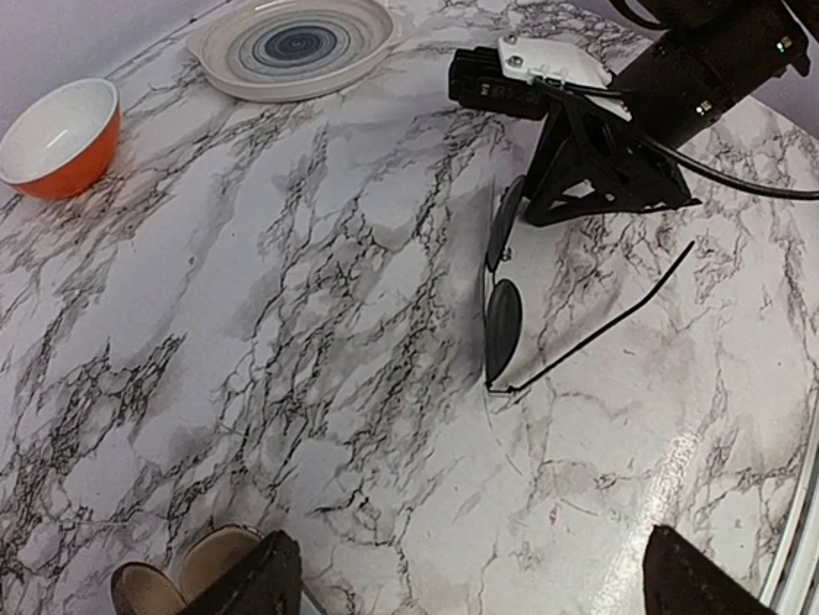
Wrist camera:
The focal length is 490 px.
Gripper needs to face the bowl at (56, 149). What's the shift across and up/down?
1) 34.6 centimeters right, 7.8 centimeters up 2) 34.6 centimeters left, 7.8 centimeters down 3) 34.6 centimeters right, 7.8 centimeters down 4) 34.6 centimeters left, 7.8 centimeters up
4)
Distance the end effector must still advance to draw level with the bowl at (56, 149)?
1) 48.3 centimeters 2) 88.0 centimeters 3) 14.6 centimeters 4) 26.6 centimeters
4)
